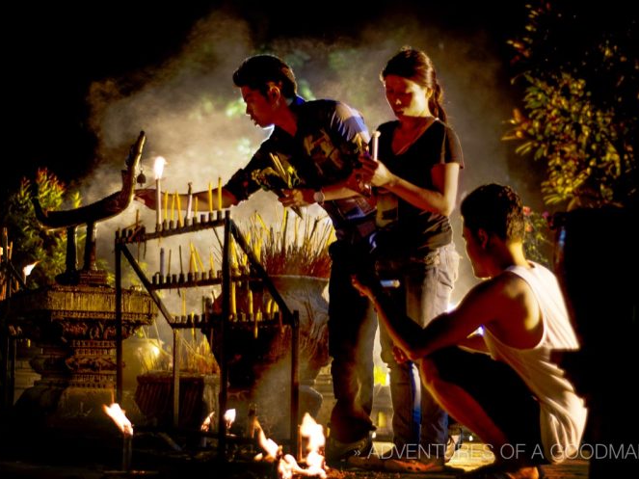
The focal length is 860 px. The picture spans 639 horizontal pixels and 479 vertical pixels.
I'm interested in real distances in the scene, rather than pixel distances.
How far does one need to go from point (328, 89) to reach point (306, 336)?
886cm

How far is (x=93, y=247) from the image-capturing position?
22.2 feet

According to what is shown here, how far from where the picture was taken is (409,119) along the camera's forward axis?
489cm

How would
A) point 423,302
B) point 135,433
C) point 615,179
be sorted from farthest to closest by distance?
point 615,179
point 135,433
point 423,302

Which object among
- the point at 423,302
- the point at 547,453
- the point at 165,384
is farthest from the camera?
the point at 165,384

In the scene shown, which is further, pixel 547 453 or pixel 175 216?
pixel 175 216

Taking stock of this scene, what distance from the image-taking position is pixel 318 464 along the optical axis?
434 cm

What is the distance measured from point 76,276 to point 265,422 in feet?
6.20

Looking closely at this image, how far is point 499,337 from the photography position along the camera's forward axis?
3.52m

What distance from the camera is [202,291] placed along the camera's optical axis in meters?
15.2

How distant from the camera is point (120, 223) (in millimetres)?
15548

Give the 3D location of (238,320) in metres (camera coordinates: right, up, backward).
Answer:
(-0.47, -0.47, -5.00)

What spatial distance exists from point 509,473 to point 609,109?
22.1 ft

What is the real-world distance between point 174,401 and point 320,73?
10019 millimetres

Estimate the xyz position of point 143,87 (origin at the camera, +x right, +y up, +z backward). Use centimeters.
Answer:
(-315, 272, -1527)

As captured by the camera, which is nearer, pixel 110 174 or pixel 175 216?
pixel 175 216

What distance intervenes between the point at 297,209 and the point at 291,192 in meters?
0.16

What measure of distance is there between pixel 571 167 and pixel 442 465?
19.0 feet

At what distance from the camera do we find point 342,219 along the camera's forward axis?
5.15m

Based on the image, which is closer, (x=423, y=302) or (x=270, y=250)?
(x=423, y=302)

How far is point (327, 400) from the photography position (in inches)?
288

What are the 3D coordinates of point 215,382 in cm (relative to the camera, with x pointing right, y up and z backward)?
(-87, -119, -715)

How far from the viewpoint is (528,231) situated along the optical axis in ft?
37.9
